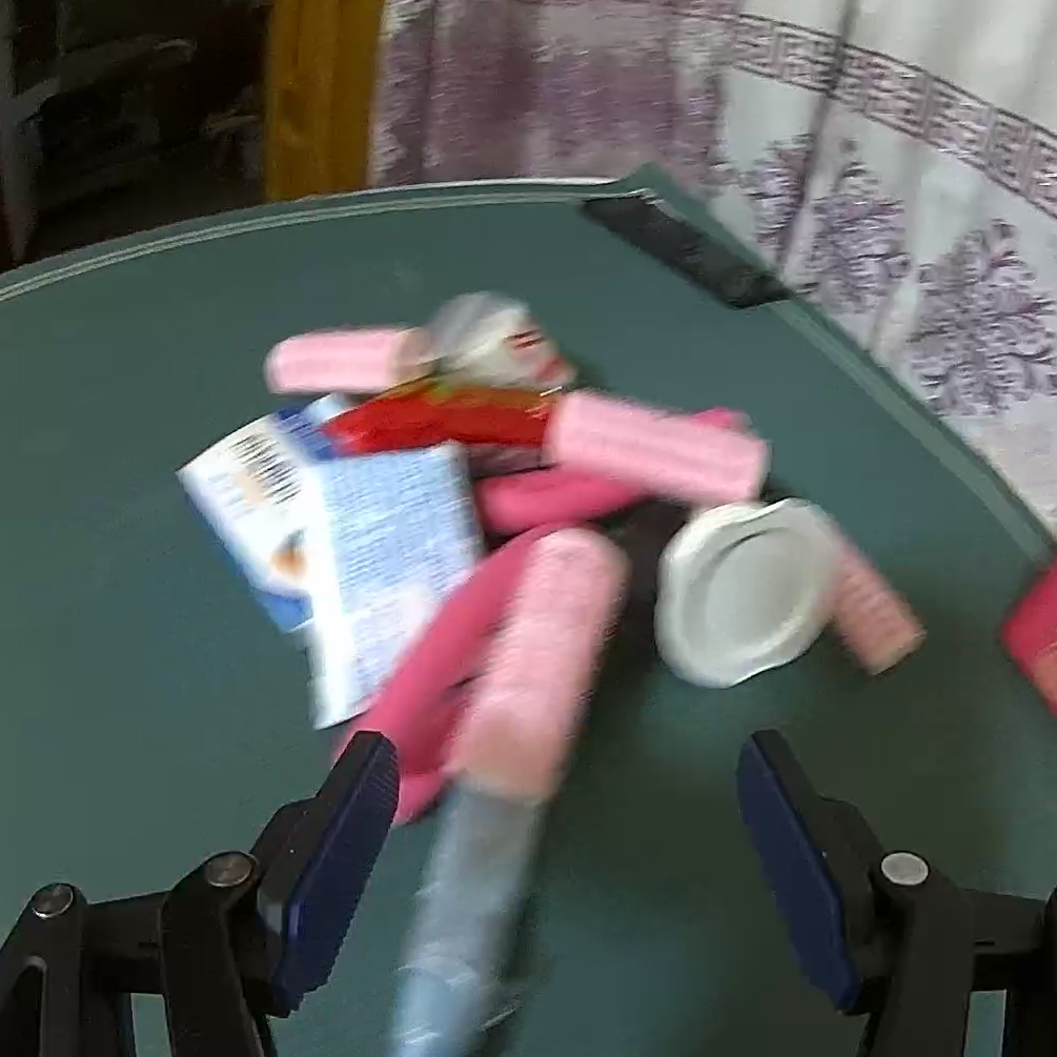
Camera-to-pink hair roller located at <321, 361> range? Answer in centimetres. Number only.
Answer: 24
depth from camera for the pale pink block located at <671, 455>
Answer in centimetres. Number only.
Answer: 21
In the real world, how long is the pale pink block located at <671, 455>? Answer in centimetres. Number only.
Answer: 7
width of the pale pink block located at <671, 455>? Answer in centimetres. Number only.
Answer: 3
